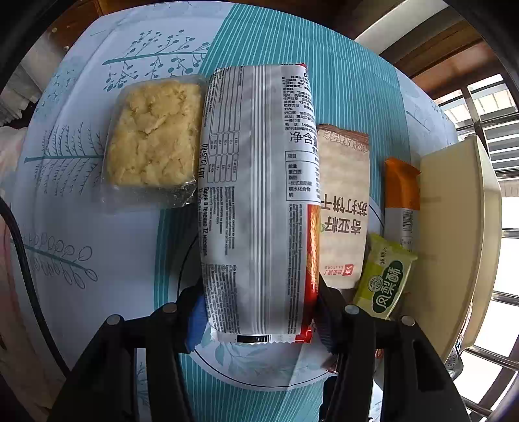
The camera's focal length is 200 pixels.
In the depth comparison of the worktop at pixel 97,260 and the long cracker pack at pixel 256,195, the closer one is the long cracker pack.
